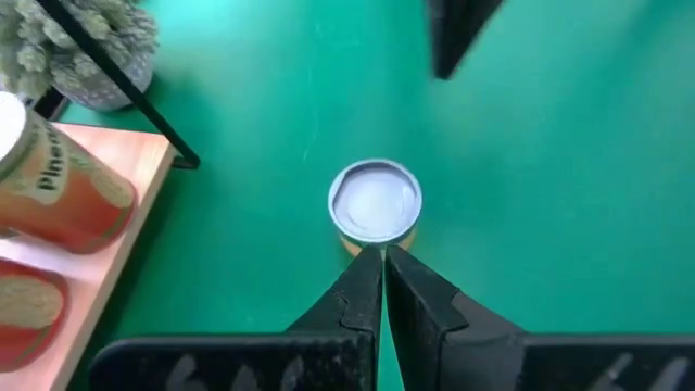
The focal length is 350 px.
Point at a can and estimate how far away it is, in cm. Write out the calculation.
Pixel: (68, 201)
Edges: (11, 229), (76, 142)
Span in pixels = sqrt((76 - 11)^2 + (229 - 142)^2) = 109 px
Physical span ≈ 6.4 cm
Distance = focal length * physical span / span in pixels = 350 * 6.4 / 109 = 20.6 cm
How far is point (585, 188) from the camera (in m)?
0.29
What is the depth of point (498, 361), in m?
0.04
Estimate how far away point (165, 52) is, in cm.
41.5
